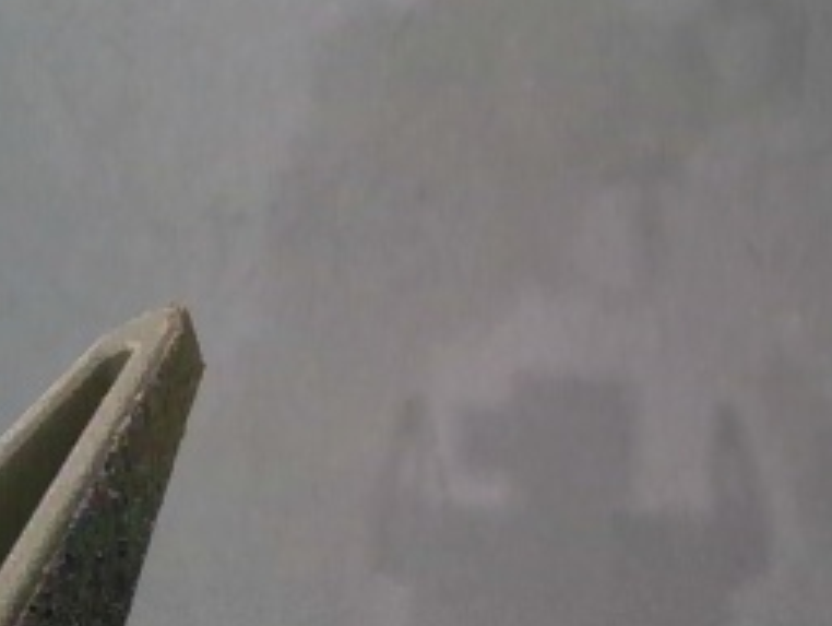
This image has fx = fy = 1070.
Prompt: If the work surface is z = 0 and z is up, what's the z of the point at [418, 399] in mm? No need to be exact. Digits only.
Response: 0

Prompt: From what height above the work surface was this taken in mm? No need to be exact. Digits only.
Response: 374

